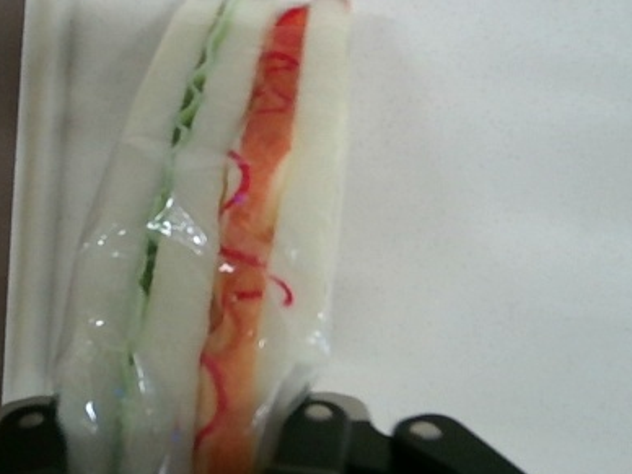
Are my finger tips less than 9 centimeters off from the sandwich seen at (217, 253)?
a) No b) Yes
b

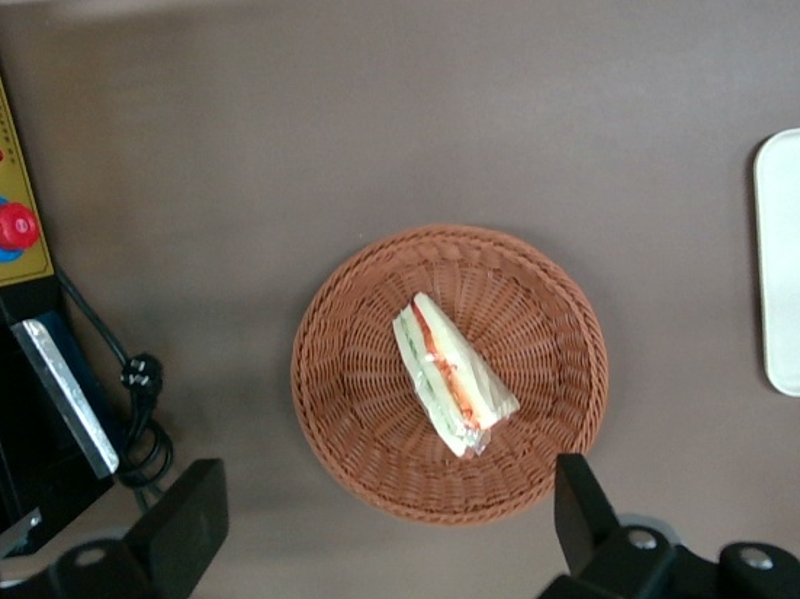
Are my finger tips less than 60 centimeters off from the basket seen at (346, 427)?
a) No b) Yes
b

